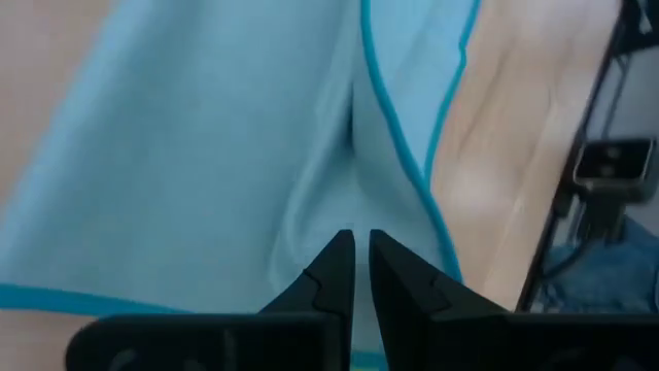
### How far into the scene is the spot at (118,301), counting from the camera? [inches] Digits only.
4.5

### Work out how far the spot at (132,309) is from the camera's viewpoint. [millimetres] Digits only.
118

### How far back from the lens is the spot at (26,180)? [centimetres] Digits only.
10.4

